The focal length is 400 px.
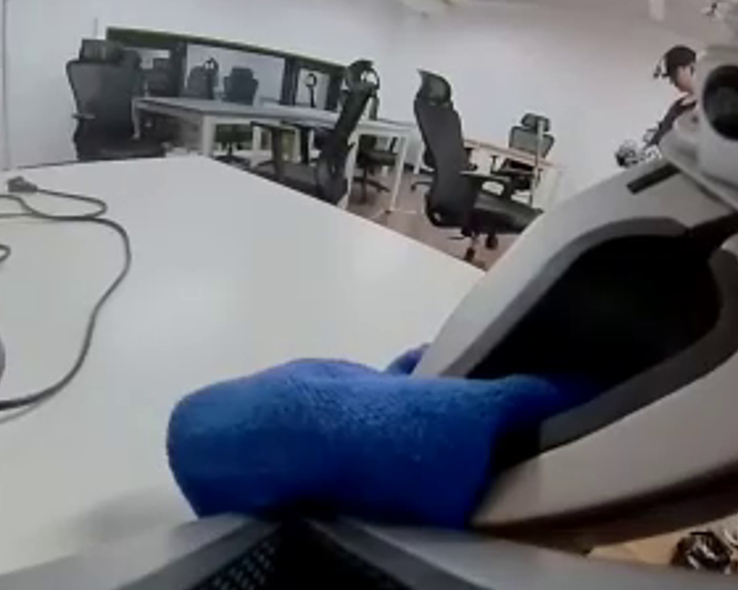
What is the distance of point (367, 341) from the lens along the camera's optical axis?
284 millimetres

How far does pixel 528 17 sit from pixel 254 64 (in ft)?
11.277

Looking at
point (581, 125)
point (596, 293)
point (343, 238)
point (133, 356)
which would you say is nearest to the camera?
point (596, 293)

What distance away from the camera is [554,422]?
0.080 meters

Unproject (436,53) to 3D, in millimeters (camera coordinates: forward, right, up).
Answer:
(4952, 988, 3206)

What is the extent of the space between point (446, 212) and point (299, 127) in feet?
3.647

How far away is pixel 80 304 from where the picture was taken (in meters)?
0.232

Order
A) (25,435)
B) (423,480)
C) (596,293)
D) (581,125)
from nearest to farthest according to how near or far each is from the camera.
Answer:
(423,480)
(596,293)
(25,435)
(581,125)

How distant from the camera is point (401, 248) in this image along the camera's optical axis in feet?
1.572

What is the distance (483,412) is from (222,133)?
12.341ft

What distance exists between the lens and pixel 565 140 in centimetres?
439.9

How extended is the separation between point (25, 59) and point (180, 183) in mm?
3350

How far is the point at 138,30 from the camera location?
9.178 ft

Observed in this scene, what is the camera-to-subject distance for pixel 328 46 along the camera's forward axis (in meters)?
4.423

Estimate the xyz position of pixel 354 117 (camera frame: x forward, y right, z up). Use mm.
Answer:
(2100, -58, 978)

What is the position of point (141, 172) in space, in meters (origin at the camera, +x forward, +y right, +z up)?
(0.570, -0.369, 0.209)

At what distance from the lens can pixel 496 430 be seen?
0.079 meters

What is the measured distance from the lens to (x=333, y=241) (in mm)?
452

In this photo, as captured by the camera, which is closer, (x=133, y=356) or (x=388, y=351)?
(x=133, y=356)

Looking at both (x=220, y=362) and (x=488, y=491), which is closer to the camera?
(x=488, y=491)

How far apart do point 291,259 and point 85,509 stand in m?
0.291

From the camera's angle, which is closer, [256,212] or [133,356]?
[133,356]

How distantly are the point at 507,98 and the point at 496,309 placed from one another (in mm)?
5410
